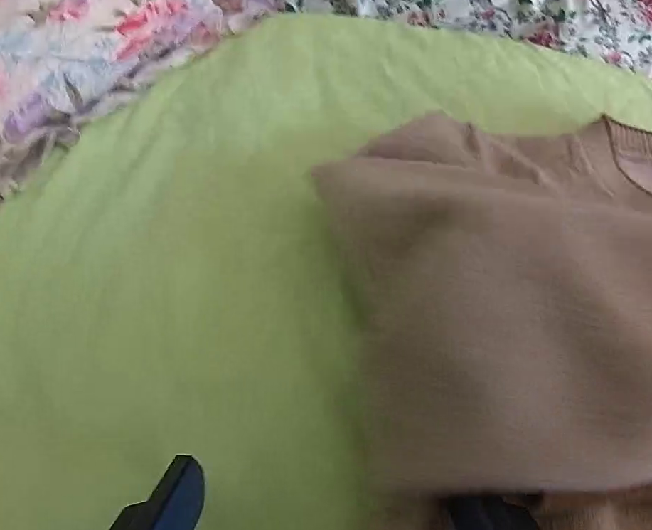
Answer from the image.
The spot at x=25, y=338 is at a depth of eighteen centimetres.
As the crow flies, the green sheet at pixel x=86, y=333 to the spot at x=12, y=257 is ten centimetres.
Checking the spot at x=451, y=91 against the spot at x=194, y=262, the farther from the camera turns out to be the spot at x=451, y=91.
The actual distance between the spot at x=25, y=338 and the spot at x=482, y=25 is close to forty-six centimetres.
